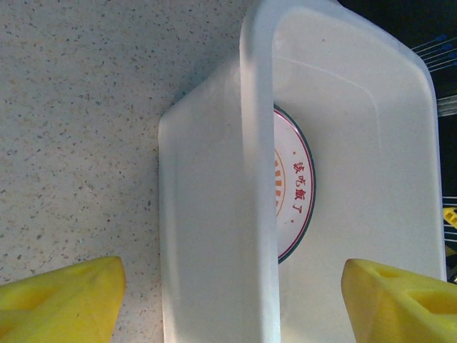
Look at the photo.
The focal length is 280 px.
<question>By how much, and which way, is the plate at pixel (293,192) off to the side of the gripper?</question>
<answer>Probably 74 millimetres to the right.</answer>
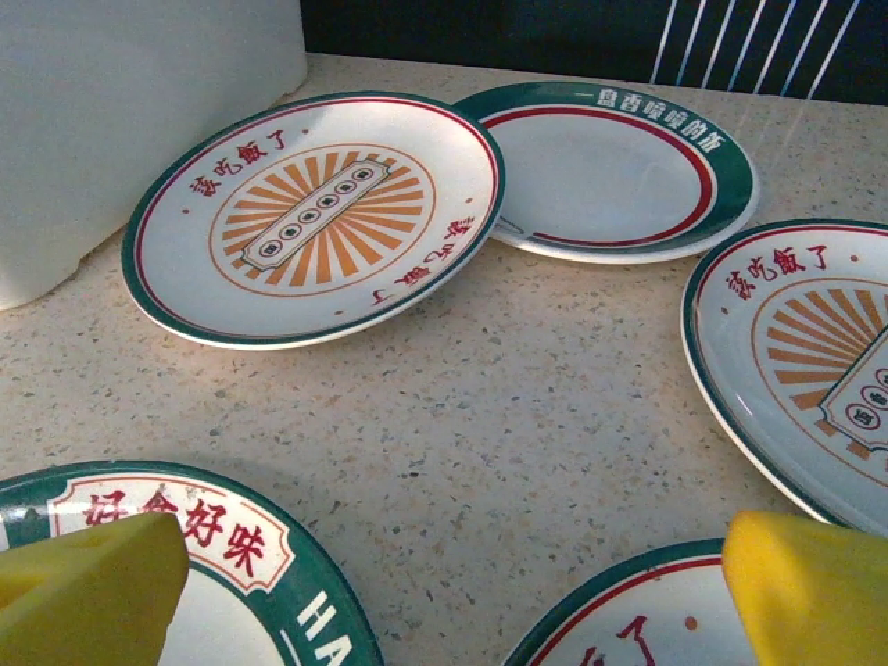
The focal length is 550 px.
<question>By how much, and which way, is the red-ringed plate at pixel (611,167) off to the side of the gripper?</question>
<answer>Probably 91 millimetres to the right.</answer>
